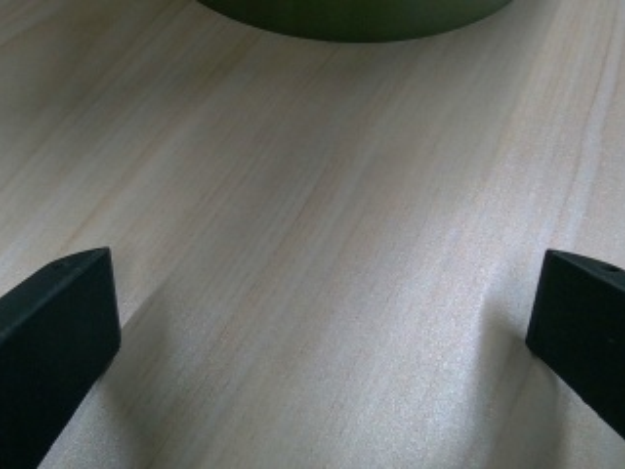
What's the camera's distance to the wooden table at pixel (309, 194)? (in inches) Approximately 4.5 in.
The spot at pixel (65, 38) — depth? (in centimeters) Approximately 13.7 cm.
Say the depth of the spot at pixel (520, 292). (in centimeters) Approximately 10.6 cm.
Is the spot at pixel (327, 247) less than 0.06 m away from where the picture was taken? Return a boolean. False
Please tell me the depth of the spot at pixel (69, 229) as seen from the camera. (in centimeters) Approximately 10.6 cm.
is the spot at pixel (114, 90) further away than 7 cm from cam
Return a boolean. True
